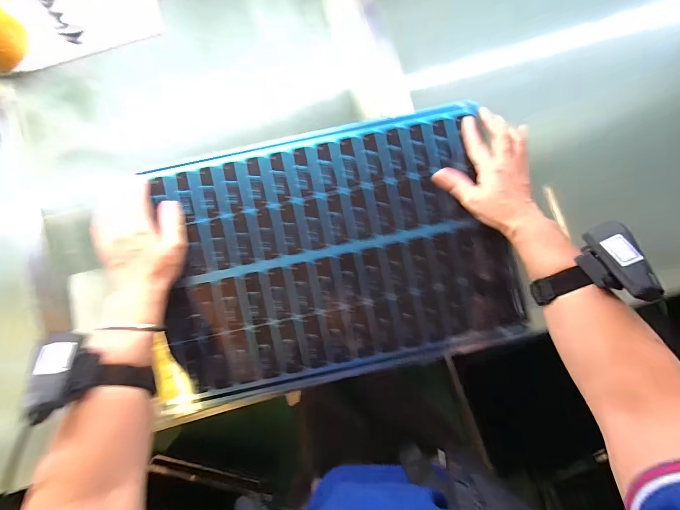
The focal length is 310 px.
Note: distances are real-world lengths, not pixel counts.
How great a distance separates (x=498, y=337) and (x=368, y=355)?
168 millimetres

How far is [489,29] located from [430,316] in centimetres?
118.4

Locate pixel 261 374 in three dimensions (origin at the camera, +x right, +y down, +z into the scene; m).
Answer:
(-0.100, 0.152, 0.395)

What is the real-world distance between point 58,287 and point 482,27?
4.557 feet

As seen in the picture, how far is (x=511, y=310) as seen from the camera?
1.296 ft

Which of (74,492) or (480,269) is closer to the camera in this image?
(74,492)

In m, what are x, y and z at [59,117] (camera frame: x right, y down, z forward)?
(-0.374, -0.184, 0.412)

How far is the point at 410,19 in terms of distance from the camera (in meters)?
1.11

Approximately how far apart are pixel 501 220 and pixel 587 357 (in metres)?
0.16

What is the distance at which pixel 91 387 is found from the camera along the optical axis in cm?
27.7

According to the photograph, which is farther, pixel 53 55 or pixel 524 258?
pixel 53 55

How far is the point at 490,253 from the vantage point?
0.39 metres

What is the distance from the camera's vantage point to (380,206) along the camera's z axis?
399 millimetres

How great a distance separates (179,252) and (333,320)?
0.679 feet

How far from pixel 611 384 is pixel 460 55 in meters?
1.28

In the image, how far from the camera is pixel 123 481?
0.25 m

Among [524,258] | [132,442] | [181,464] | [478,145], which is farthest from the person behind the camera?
[181,464]

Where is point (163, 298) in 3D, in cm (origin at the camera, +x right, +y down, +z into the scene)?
(-20.8, 5.1, 36.3)

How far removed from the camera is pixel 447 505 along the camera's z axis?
0.21 meters

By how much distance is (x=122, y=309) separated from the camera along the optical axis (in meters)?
0.35

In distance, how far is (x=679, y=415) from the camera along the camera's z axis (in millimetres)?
219

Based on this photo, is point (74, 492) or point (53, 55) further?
point (53, 55)

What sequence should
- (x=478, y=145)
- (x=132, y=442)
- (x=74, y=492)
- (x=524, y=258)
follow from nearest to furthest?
(x=74, y=492) < (x=132, y=442) < (x=524, y=258) < (x=478, y=145)
